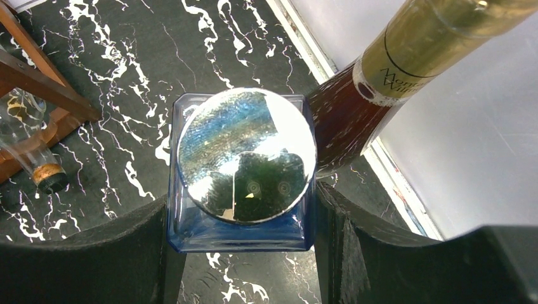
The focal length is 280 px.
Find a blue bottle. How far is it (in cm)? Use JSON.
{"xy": [242, 199], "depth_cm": 9.0}
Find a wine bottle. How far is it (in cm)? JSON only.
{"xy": [438, 30], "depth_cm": 8.0}
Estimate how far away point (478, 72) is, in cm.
23.0
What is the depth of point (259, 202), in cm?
9.0
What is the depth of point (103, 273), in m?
0.062
